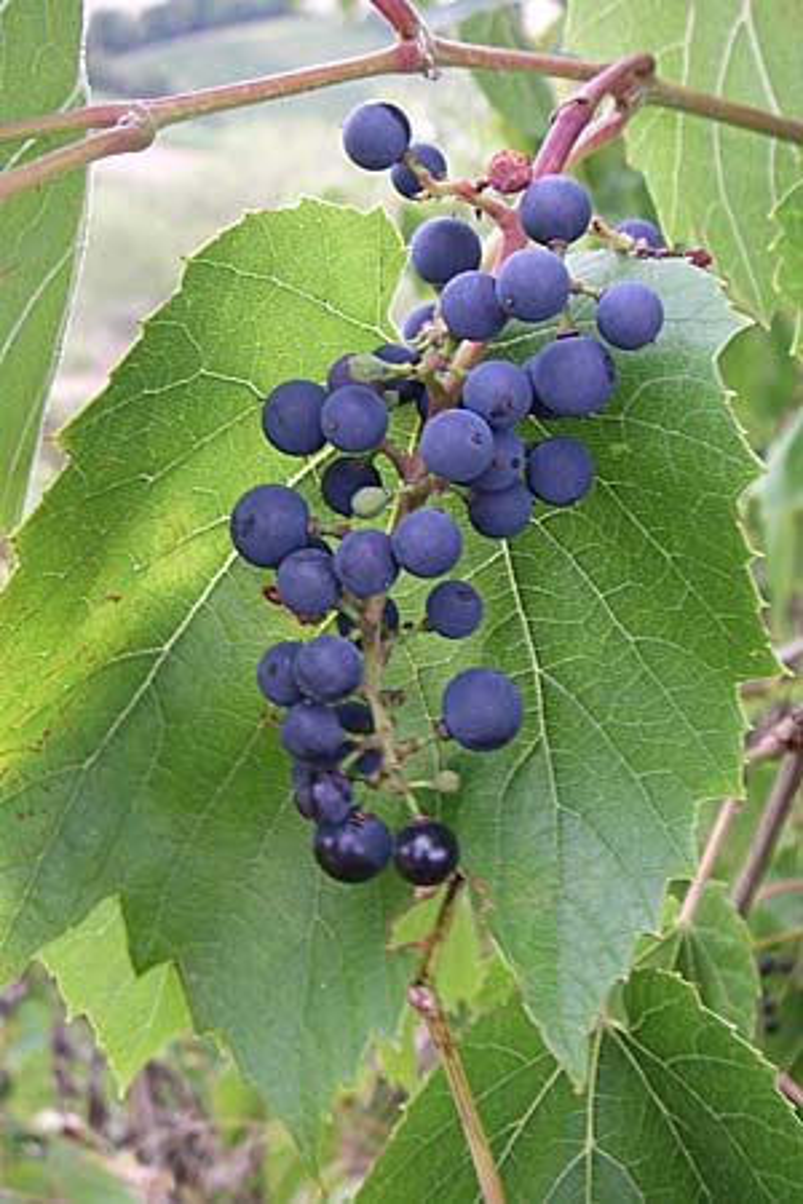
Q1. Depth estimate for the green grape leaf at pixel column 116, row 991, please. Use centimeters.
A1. 43.0 cm or so.

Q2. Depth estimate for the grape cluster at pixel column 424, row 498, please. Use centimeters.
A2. 34.0 cm or so.

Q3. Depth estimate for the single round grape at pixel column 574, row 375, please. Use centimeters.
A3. 33.4 cm or so.

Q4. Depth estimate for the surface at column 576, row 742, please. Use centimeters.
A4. 36.2 cm or so.

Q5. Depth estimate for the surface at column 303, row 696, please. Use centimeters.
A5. 34.2 cm or so.

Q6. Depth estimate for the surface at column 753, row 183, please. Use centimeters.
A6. 45.6 cm or so.

